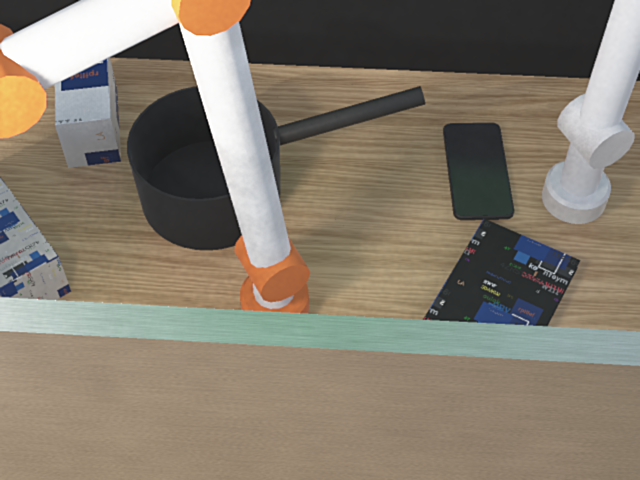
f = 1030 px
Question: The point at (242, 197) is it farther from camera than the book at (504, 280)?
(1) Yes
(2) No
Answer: (2) No

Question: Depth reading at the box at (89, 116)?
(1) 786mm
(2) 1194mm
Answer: (2) 1194mm

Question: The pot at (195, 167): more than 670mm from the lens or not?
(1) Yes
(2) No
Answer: (1) Yes

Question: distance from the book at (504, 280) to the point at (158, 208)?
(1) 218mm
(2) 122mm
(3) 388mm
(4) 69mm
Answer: (3) 388mm

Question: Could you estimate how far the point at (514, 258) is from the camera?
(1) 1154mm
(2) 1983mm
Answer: (1) 1154mm

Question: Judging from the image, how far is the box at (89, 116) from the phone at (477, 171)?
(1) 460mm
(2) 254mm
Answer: (1) 460mm

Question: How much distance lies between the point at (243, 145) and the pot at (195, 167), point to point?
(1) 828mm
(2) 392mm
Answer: (2) 392mm

